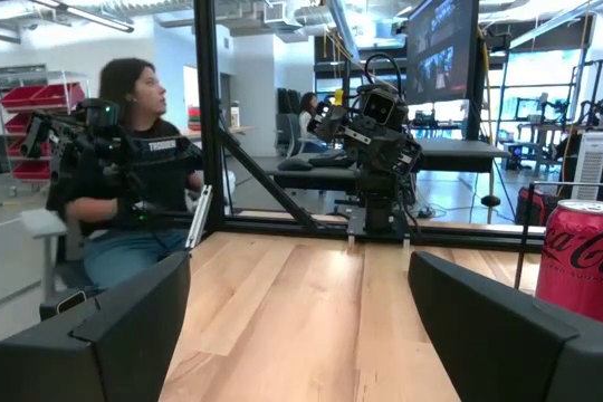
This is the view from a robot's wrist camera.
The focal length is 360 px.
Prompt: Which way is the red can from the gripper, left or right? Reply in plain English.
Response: Relative to my fingers, the red can is on my right.

